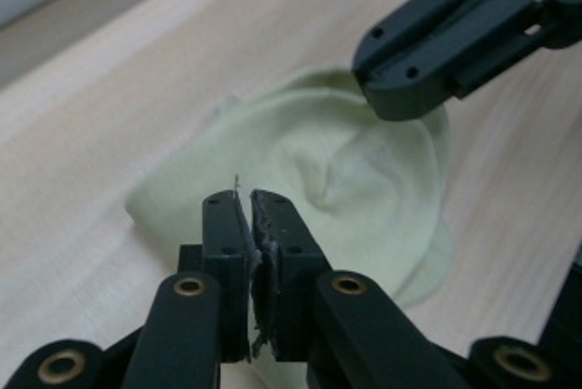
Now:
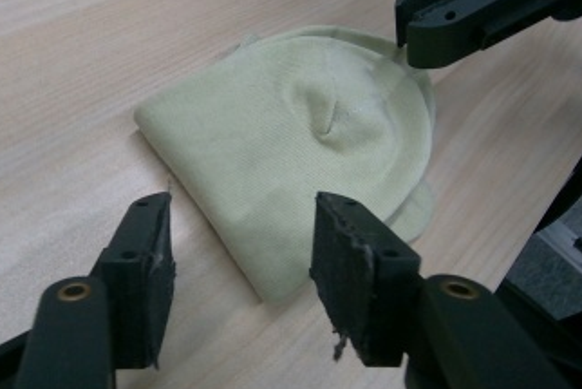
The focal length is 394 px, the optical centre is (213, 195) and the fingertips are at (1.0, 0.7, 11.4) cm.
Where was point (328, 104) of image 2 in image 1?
[319, 167]
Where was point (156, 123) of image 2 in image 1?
[147, 216]
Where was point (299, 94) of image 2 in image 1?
[288, 161]
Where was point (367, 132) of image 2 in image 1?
[365, 192]
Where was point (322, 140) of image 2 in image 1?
[319, 206]
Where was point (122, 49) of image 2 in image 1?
[105, 137]
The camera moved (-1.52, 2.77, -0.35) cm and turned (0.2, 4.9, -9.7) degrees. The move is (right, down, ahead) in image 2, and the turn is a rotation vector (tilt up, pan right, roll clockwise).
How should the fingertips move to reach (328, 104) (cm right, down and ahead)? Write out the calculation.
Match in image 1: (319, 167)
Lens distortion: small
With the camera's turn undone = (319, 167) rotated by (-0.2, -4.9, 9.7) degrees = (287, 184)
Shift in y = 184 - 104 = 80 px
Pixels from centre = 184 - 195 = -11 px
Depth = (focal length * move down - pixels from centre * move ahead) / shift = (394 * 2.77 - (-11) * (-0.35)) / 80 = (1091.38 - 3.85) / 80 = 1087.53 / 80 = 13.6 cm
Right of the camera = (x - centre x) * depth / focal length = (328 - 213) * 13.6 / 394 = 4.0 cm
Down from the camera = (y - centre y) * depth / focal length = (104 - 195) * 13.6 / 394 = -3.1 cm
From the fingertips = (right, down, depth) - fingertips = (4.0, -3.1, 13.6) - (1.0, 0.7, 11.4) = (3.0, -3.8, 2.2) cm
Would the fingertips close on that exact spot? no
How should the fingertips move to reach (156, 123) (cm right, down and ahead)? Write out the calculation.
Match in image 1: (147, 216)
Lens distortion: small
With the camera's turn undone = (147, 216) rotated by (-0.2, -4.9, 9.7) degrees = (109, 203)
Shift in y = 203 - 123 = 80 px
Pixels from centre = 203 - 195 = 8 px
Depth = (focal length * move down - pixels from centre * move ahead) / shift = (394 * 2.77 - 8 * (-0.35)) / 80 = (1091.38 - (-2.8)) / 80 = 1094.18 / 80 = 13.7 cm
Right of the camera = (x - centre x) * depth / focal length = (156 - 213) * 13.7 / 394 = -2.0 cm
Down from the camera = (y - centre y) * depth / focal length = (123 - 195) * 13.7 / 394 = -2.5 cm
From the fingertips = (right, down, depth) - fingertips = (-2.0, -2.5, 13.7) - (1.0, 0.7, 11.4) = (-3.0, -3.2, 2.3) cm
Would the fingertips close on that exact spot? no
